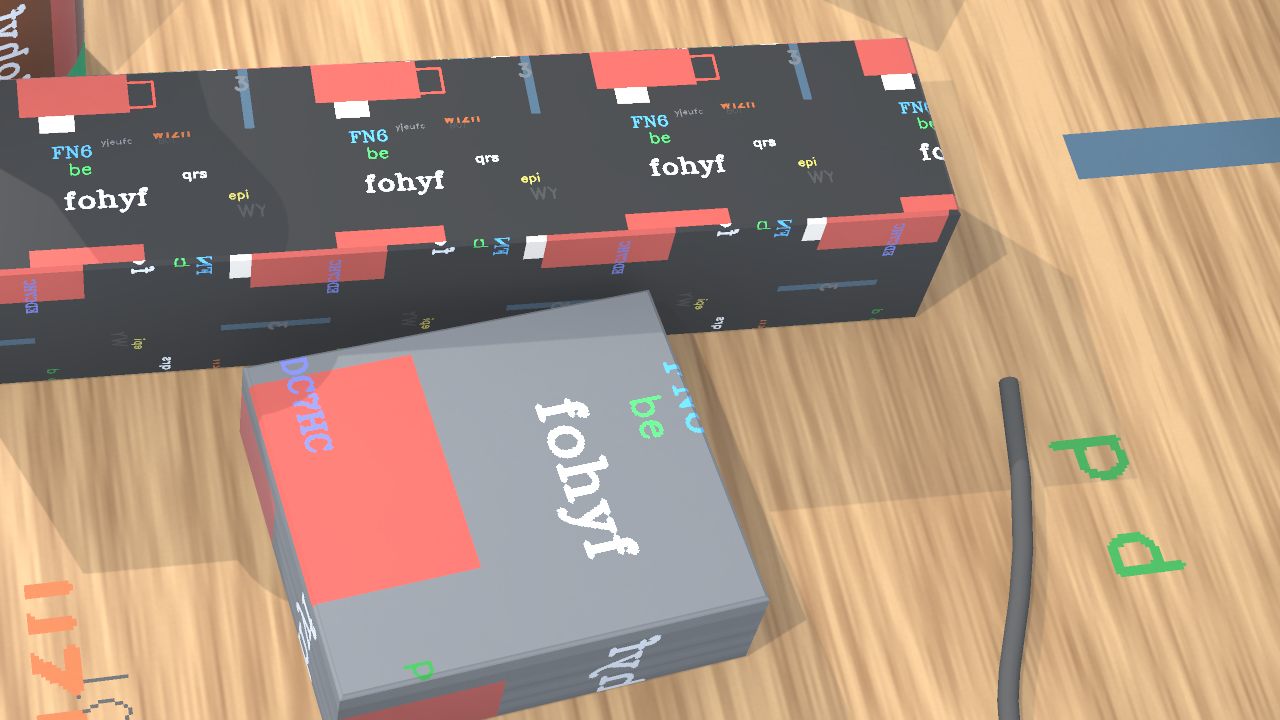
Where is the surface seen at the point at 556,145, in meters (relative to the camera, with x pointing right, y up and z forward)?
(-0.016, 0.041, 0.486)

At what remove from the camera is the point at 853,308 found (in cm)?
51.6

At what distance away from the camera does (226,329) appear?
48.0cm

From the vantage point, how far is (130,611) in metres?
0.461

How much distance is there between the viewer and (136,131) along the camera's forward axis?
1.549 ft

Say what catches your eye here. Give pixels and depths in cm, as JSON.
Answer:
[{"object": "box", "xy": [498, 514], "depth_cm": 45.6}]

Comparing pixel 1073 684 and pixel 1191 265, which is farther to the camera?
pixel 1191 265

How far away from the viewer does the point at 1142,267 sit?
541mm

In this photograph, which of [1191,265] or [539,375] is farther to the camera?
[1191,265]

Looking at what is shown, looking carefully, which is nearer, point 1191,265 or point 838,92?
point 838,92

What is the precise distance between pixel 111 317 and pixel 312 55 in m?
0.093

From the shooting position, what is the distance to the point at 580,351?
477 mm

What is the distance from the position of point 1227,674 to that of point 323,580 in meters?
0.178

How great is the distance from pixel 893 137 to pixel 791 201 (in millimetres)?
28

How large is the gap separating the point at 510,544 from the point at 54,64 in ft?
0.451

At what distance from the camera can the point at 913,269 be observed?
0.508m

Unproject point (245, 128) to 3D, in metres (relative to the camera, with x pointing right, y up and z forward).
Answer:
(-0.075, 0.044, 0.477)

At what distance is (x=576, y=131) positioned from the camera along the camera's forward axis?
489 millimetres
